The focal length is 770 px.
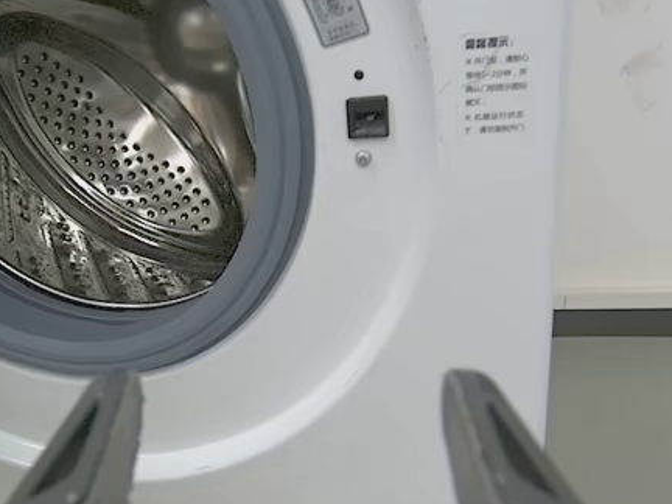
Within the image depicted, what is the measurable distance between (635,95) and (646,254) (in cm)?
20.8

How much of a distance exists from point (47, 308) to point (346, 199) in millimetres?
260

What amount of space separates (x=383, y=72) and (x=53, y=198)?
0.57 metres

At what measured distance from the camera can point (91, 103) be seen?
0.85 m

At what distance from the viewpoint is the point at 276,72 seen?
427mm

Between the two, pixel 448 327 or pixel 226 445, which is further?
pixel 226 445

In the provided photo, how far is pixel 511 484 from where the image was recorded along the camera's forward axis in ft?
0.28

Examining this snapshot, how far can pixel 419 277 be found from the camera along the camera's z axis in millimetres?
442

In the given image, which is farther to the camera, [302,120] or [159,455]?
[159,455]

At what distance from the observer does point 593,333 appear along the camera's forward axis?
3.610 feet

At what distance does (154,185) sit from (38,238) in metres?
0.14

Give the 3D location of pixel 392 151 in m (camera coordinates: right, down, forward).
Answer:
(0.029, -0.054, 0.434)

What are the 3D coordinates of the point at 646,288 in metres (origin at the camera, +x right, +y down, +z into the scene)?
(0.408, 0.051, 1.058)

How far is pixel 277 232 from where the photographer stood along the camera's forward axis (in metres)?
0.46

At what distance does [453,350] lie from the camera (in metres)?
0.46

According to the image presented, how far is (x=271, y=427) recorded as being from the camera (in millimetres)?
517

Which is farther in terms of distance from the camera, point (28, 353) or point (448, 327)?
point (28, 353)

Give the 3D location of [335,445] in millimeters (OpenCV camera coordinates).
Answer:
(-2, 128, 503)

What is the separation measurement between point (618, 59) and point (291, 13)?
648 mm

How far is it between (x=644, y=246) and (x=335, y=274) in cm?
69.3

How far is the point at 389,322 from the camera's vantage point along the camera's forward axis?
1.517 feet
